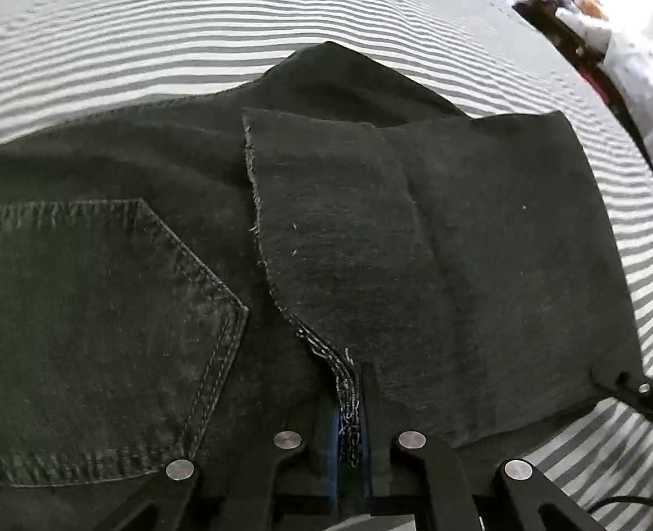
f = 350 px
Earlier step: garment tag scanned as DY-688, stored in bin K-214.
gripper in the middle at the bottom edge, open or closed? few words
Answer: Nearly closed, pinching the fabric
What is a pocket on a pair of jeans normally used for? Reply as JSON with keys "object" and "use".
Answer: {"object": "pocket", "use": "holding small personal items such as a wallet or phone"}
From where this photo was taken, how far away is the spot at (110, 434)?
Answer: It's roughly 3.4 in from the lens.
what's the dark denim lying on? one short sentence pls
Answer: The dark denim is lying on a grey and white striped cloth.
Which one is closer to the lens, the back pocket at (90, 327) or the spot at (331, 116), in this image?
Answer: Closer: the back pocket at (90, 327)
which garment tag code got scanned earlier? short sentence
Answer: The scanned garment tag code was DY-688.
